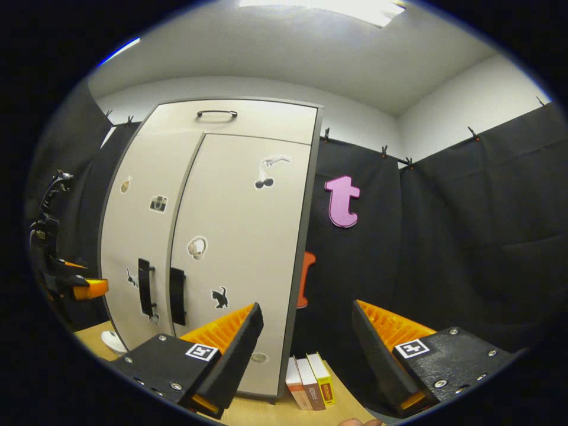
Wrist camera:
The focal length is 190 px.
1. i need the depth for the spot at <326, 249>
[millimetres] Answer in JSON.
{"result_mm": 837}
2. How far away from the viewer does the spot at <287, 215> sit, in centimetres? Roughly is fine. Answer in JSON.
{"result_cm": 38}
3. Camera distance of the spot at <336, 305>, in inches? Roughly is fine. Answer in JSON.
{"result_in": 30}
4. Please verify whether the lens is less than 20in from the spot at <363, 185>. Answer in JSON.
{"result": false}
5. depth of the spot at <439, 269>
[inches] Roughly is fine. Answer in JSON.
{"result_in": 25}
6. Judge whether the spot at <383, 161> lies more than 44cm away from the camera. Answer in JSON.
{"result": true}
